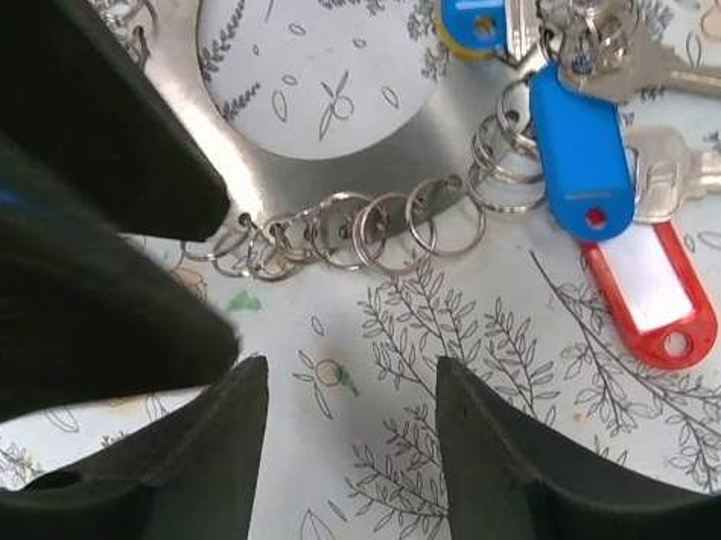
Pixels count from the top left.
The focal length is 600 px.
The range from the camera to the surface at (92, 105) is 92 mm.
The depth at the surface at (339, 508) is 180 mm.
The distance separating the surface at (627, 265) and the surface at (92, 105) is roughly 130 mm.
The surface at (288, 531) and the surface at (545, 19) differ in depth, and the closer of them is the surface at (545, 19).
The z-distance from the camera to the surface at (627, 265) is 155 mm.
The camera's distance to the surface at (572, 362) is greater than its distance to the surface at (183, 212) by 46 mm.
The surface at (572, 362) lies at a distance from the surface at (183, 212) of about 108 mm.
